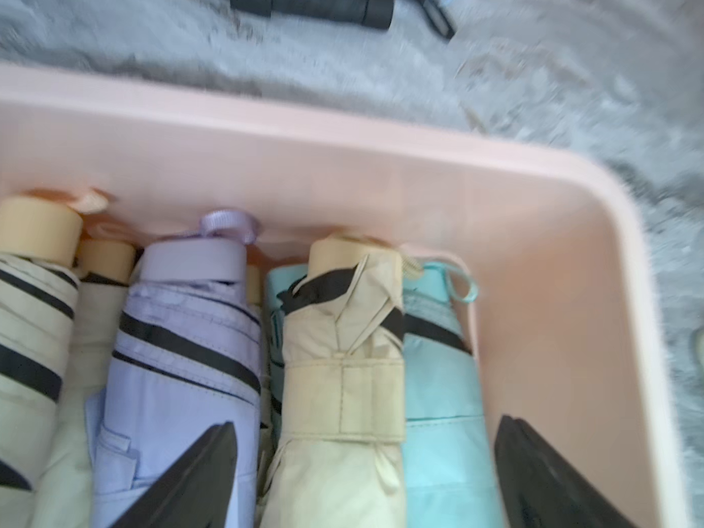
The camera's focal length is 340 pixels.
Suppose the gripper grabbed at its current spot and missed the cream cap-shaped handle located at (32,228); from the camera's view, was the cream cap-shaped handle to the left or right of the miss?
Options: left | right
left
In a 180-degree rotated copy of this photo, is the gripper to the left of the cream cap-shaped handle?
Options: no | yes
yes
